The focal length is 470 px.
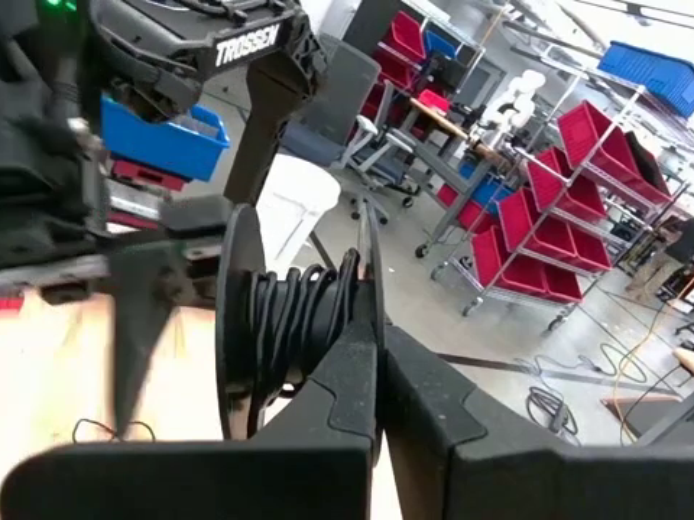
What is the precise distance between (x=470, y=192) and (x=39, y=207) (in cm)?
357.8

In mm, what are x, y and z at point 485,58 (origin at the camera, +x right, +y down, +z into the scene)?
(1463, -2143, 5008)

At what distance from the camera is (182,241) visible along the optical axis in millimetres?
207

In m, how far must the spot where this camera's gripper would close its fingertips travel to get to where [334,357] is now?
0.027

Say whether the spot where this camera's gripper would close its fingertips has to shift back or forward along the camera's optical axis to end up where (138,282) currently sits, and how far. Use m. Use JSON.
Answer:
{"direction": "forward", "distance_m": 0.090}

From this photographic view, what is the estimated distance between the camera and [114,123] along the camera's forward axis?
1.802 metres

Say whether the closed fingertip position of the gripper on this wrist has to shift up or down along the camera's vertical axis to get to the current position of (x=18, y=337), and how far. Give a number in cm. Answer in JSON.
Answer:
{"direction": "down", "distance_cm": 6.8}

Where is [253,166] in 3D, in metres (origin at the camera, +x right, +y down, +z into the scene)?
(-0.118, -0.117, 0.585)

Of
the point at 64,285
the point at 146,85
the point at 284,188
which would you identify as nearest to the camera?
the point at 64,285

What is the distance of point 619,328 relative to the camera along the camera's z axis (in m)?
4.622

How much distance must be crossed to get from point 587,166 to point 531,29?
285.0 centimetres

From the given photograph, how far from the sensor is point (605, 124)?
2.945 m

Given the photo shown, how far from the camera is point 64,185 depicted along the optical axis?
18.9cm

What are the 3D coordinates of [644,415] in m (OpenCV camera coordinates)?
(2.008, 1.053, 3.193)

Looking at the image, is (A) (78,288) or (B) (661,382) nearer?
(A) (78,288)

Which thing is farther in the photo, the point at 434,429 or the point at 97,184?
the point at 97,184

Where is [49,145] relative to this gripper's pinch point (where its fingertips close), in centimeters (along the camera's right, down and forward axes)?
(-12.1, -6.3, 6.5)

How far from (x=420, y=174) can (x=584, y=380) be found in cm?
205.9

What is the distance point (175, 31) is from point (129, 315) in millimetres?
215

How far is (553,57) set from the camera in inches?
191.99

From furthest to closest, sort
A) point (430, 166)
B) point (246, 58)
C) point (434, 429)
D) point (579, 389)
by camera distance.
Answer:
point (430, 166), point (579, 389), point (246, 58), point (434, 429)

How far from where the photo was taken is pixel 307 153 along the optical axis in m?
2.850

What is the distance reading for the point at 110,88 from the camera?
27.2cm

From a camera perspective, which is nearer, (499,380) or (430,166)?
(499,380)

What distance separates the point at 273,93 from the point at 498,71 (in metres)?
5.175

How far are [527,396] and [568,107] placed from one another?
6.523 feet

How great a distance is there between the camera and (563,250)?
3.271 m
